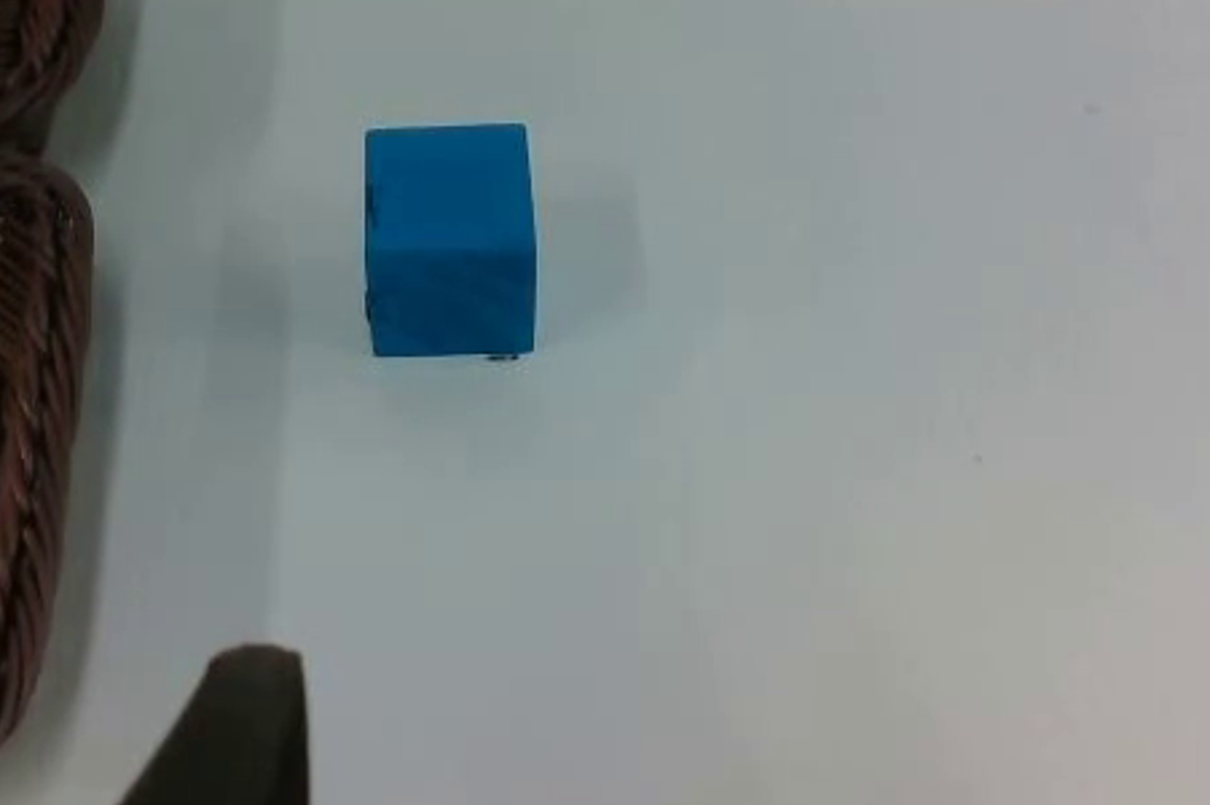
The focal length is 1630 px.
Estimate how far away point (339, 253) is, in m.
0.516
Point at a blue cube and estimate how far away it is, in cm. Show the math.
Position in the image: (446, 237)
Endpoints: (452, 127), (452, 355)
Span in the image = 355 - 127 = 228 px
Real span ≈ 6.7 cm
Distance = focal length * real span / span in the image = 1630 * 6.7 / 228 = 47.9 cm
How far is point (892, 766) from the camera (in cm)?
39.6
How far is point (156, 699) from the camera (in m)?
0.420
